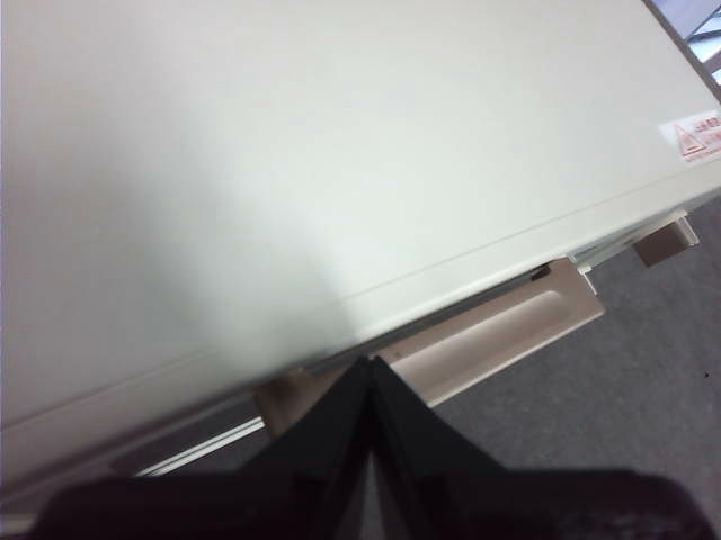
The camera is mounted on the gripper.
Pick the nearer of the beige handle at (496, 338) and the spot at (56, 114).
the spot at (56, 114)

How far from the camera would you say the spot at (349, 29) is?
8.0 inches

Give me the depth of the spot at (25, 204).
5.3 inches

